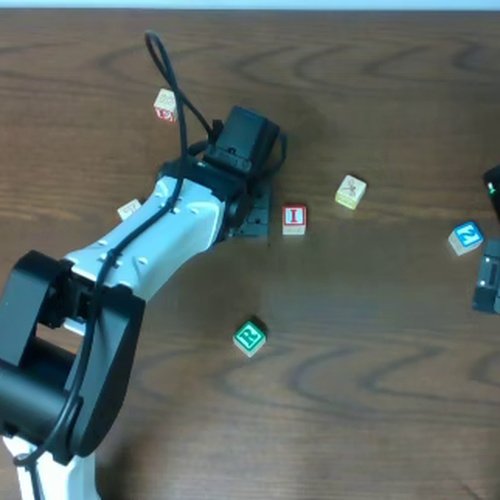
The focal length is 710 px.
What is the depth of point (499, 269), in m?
0.635
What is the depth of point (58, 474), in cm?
54.7
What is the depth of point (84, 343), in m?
0.477
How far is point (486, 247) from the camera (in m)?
0.639
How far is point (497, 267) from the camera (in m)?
0.635
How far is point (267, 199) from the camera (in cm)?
83.9
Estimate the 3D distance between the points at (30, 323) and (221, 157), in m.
0.299
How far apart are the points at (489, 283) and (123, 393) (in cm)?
33.3
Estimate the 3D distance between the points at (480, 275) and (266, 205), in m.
0.291
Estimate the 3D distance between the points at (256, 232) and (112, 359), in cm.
39.0
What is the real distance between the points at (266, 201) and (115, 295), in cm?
37.9
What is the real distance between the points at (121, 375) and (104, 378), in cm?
3.3
